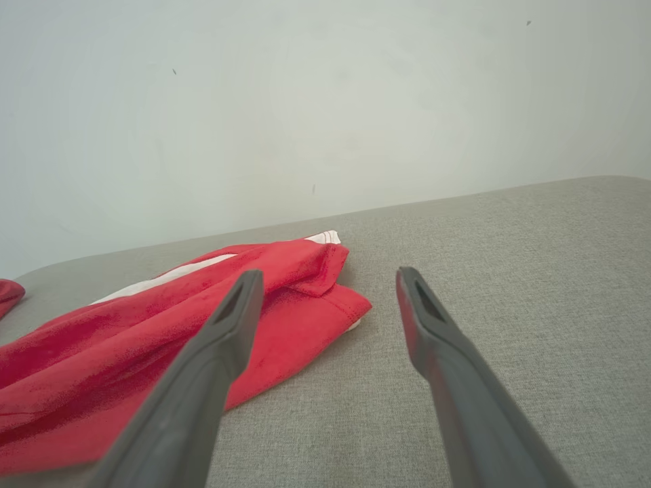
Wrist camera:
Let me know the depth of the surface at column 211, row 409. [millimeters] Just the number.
71
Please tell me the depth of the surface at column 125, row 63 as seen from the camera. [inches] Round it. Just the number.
23
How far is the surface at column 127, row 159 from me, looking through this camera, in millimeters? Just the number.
667
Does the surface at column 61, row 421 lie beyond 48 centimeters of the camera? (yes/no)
no
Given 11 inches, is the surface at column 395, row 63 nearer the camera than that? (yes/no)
no
